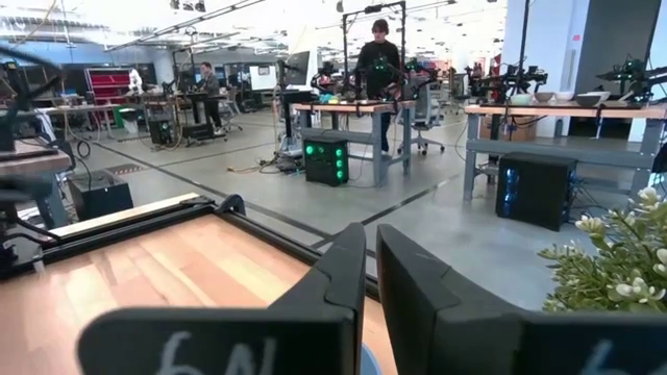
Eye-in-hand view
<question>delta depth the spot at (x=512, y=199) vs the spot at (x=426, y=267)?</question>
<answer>9 ft</answer>
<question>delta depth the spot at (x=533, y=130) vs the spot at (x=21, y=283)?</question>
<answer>8 ft</answer>
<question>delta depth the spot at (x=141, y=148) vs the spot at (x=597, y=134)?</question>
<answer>8 ft</answer>
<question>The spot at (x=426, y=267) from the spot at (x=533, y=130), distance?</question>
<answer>11 ft</answer>
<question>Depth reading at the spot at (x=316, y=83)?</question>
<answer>12 ft</answer>
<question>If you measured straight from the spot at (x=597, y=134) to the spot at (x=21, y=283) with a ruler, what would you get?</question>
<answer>11 ft</answer>
